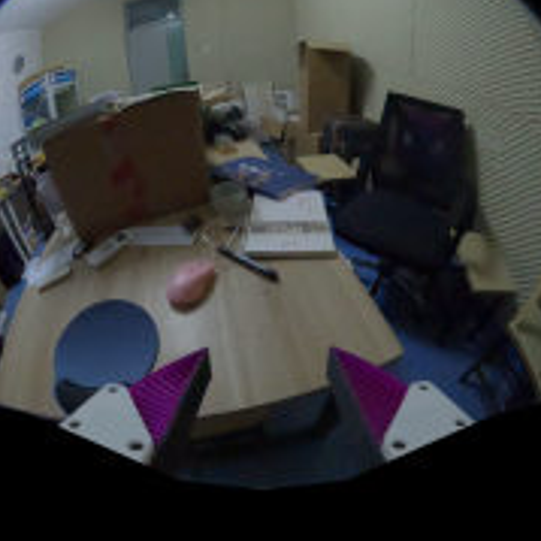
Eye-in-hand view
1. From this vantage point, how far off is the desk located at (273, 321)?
Approximately 40.7 cm
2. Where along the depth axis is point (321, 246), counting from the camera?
Approximately 50.9 cm
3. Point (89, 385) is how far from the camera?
Approximately 31.2 cm
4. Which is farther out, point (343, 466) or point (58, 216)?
Point (343, 466)
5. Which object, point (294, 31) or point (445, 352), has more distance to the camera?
Point (294, 31)
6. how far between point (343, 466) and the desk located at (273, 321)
Approximately 79.1 cm
